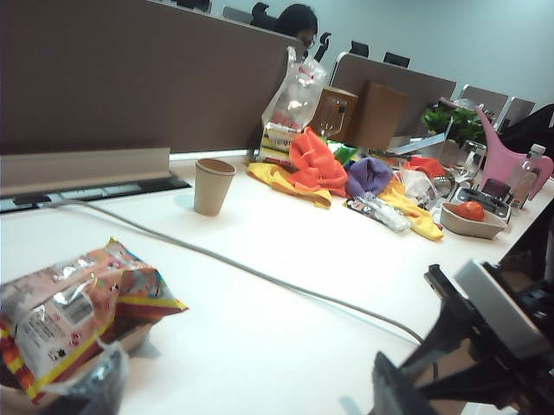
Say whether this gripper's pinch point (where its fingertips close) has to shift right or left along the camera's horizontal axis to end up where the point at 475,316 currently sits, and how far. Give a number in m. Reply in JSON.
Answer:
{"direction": "right", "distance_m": 0.171}

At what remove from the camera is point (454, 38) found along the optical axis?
173.57 inches

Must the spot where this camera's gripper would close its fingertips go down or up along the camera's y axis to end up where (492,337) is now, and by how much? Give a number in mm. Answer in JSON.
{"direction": "down", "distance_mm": 69}

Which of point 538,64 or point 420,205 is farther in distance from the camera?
point 538,64

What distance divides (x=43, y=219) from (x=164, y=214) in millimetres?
191

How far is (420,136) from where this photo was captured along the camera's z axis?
201.7 centimetres

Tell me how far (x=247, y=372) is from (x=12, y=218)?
0.432 metres

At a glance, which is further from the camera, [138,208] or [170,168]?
[170,168]

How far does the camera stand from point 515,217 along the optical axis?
53.98 inches

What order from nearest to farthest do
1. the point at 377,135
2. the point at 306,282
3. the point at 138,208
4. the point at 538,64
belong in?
the point at 306,282 → the point at 138,208 → the point at 377,135 → the point at 538,64

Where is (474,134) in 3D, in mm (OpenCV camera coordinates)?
(732, -286, 1520)

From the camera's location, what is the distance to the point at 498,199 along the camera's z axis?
1308mm

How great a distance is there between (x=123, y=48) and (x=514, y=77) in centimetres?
445.5

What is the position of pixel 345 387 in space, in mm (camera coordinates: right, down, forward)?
(76, 221, 486)

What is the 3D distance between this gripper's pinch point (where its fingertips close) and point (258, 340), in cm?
44.2

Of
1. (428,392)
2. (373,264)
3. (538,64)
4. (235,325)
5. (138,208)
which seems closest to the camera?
(428,392)

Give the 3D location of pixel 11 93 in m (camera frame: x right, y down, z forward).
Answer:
(-0.437, -0.184, 0.631)

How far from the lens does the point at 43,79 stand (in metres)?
0.654

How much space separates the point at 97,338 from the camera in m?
0.365

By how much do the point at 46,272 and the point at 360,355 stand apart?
0.397m

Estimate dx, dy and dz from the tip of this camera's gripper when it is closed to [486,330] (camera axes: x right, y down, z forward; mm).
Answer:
(180, 65, 238)

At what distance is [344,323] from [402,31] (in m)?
4.940

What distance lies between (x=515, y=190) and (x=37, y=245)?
141.8cm

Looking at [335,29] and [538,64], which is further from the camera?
[335,29]

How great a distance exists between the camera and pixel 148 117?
0.840m

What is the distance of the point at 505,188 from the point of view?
1323mm

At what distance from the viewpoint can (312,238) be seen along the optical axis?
0.813 meters
